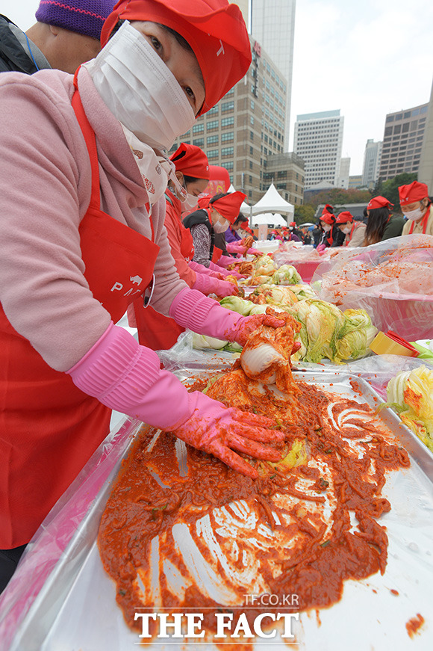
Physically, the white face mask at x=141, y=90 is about 17.5 cm in length.
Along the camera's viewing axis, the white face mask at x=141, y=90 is 53.9 cm out.
